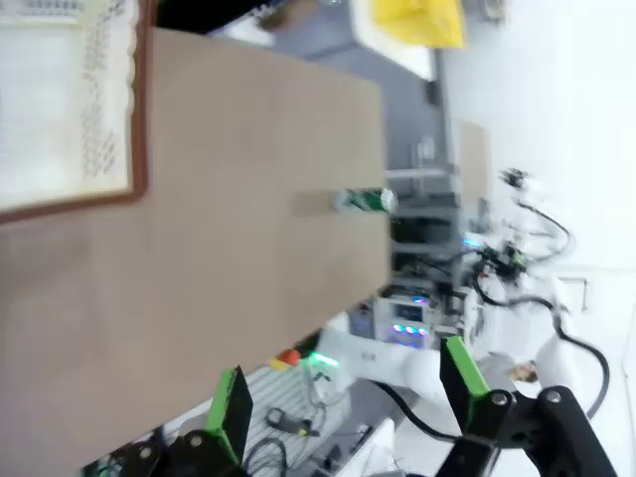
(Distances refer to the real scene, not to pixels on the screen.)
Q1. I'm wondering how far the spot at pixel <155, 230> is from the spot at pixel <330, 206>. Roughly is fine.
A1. About 43 centimeters, straight-line.

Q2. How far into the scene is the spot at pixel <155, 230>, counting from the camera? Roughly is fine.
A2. Looks like 47 centimeters.

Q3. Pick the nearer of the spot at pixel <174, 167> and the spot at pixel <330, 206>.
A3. That would be the spot at pixel <174, 167>.

